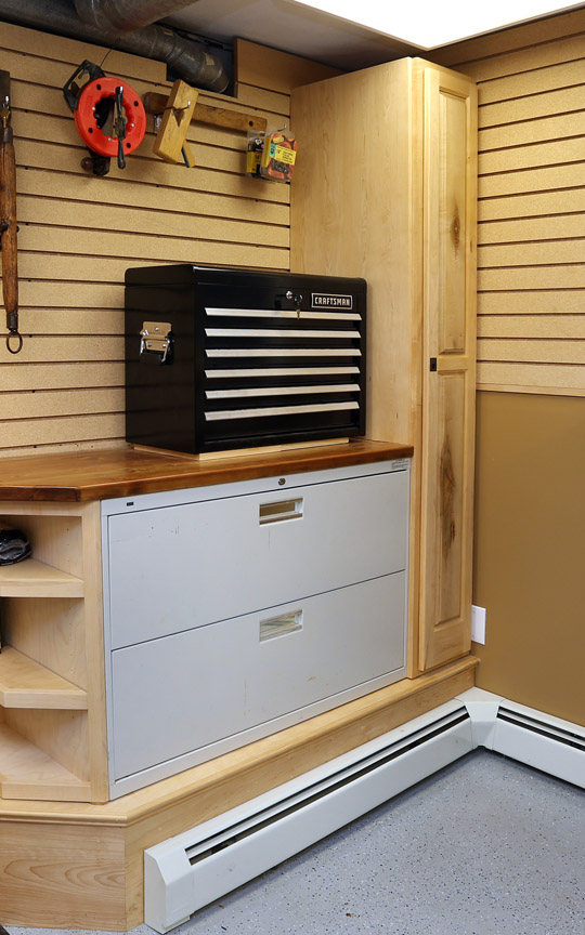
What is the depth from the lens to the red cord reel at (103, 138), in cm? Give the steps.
Opposite edges: (109, 77), (110, 158)
True size across the line of sight ≈ 25.0 cm
Size in the image = √((110 − 109)² + (158 − 77)²) = 81 px
Focal length ≈ 850 px
Distance = focal length × true size / size in the image = 850 × 25.0 / 81 = 262.3 cm
